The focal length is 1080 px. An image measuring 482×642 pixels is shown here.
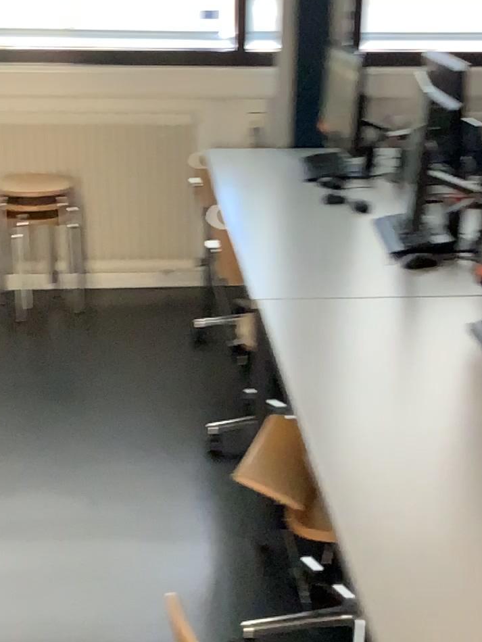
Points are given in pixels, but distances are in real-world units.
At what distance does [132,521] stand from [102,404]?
34.4 inches

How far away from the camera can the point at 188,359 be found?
4.40 metres

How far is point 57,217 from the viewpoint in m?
4.87

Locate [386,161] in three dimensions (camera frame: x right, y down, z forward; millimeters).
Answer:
(581, -637, 4345)

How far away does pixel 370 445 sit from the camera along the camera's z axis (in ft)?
6.48

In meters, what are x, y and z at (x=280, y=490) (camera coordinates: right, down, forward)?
(0.09, 0.39, 2.44)

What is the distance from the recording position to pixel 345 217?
12.2ft

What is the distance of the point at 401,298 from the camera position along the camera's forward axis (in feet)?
9.32

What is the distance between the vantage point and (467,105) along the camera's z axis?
461 centimetres

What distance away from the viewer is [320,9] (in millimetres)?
4773

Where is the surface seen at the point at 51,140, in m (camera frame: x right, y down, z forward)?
(-0.88, -0.83, 5.05)

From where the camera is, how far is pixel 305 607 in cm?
274

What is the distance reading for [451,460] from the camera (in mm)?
1928
